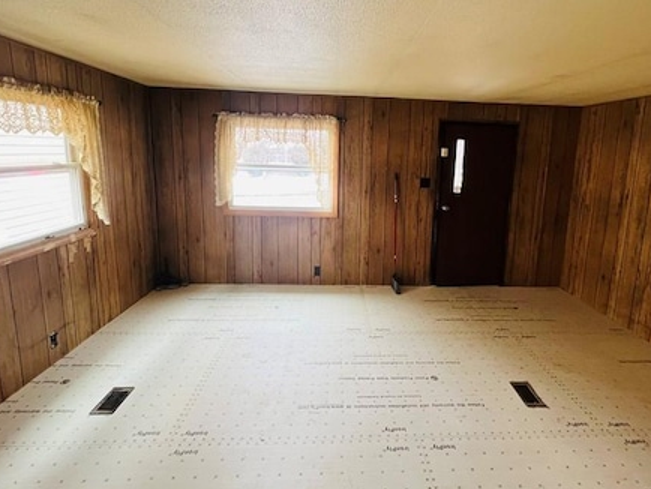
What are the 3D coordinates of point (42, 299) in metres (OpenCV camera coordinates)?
(-1.80, 0.33, 2.73)

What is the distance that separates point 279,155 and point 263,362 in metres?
2.15

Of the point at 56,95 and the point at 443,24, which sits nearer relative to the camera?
the point at 443,24

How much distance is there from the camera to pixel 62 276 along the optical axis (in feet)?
9.52

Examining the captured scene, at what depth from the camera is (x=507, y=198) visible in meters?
4.11

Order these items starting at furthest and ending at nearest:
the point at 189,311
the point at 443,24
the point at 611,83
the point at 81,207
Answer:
1. the point at 189,311
2. the point at 81,207
3. the point at 611,83
4. the point at 443,24

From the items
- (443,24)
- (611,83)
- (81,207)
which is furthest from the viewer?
(81,207)

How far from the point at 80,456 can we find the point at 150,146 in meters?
2.87

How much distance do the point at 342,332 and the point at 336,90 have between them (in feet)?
7.22

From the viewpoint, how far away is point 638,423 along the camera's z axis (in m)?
2.12

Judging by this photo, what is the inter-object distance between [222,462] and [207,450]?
0.40ft

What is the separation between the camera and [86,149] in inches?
117

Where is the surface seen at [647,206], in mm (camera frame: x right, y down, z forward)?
(2733, -327, 2968)

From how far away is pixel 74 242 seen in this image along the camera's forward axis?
296 cm

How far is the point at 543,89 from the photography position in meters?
2.89

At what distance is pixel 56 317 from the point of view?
2.87m

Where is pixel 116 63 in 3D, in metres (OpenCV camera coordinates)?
(-1.47, -1.31, 2.84)

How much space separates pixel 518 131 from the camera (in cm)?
394

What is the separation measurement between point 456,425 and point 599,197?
2.90m

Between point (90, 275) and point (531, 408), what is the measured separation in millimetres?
3273

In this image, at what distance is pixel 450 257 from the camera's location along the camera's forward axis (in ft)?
14.0

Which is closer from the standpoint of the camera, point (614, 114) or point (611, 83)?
point (611, 83)

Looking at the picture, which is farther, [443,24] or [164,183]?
[164,183]
